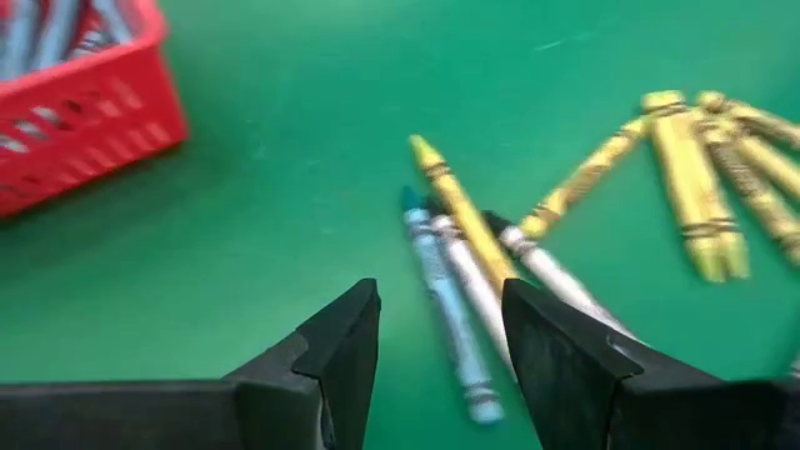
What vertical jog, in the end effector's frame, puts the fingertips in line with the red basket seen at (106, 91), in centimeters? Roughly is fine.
It's 5 cm up in the gripper's frame.

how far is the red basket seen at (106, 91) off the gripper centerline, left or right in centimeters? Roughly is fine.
From here, 10 cm left.

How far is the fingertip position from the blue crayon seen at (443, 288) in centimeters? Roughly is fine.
Estimated at 5 cm.

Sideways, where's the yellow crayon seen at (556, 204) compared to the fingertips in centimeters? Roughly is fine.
6 cm right or so.

